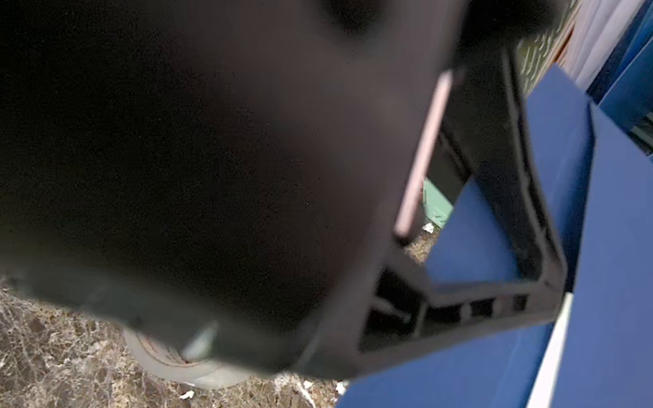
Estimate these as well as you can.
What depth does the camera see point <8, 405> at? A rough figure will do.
41 centimetres
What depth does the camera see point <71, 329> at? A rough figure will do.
42 centimetres
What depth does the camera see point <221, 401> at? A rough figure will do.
37 centimetres
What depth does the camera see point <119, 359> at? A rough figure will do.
41 centimetres
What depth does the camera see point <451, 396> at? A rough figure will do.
9 centimetres
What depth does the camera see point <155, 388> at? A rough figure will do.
39 centimetres
